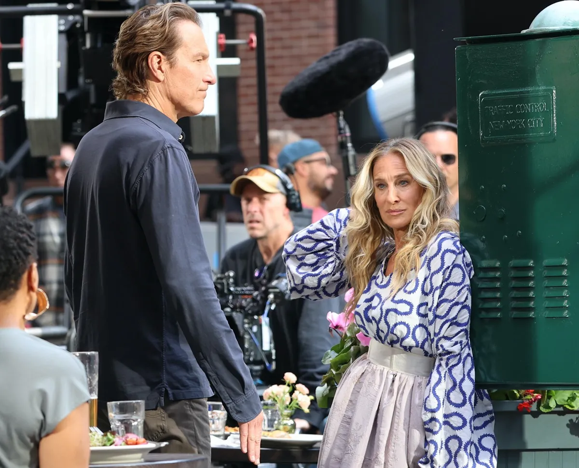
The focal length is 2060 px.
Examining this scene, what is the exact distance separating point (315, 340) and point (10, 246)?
6.44 meters

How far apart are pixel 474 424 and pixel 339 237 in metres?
1.26

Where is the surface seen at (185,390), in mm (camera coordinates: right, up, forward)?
(-293, -440, 5781)

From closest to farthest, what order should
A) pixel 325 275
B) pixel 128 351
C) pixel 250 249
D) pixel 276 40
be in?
pixel 128 351, pixel 325 275, pixel 250 249, pixel 276 40

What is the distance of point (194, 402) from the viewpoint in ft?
19.1

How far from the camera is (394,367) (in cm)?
668

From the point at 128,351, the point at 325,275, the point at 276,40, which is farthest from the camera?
the point at 276,40

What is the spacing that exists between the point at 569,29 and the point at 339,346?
2096 millimetres

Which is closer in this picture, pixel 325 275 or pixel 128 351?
pixel 128 351

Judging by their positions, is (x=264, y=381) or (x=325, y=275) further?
(x=264, y=381)

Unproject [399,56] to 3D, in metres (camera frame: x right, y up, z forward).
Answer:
(1.16, 1.88, 21.81)

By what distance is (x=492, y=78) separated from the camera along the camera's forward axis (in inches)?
244

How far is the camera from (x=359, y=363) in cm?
704

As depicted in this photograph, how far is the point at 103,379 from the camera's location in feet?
19.0

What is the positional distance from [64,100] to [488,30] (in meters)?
3.27

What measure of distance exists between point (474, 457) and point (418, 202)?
109cm

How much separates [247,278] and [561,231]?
662 centimetres

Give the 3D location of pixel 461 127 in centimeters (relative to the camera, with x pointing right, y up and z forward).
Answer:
(53, 33, 629)

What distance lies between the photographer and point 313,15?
2427cm

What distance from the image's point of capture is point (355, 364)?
7066 millimetres

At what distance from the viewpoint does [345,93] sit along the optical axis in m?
13.5

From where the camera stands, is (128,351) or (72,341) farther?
(72,341)

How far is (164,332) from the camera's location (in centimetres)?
579
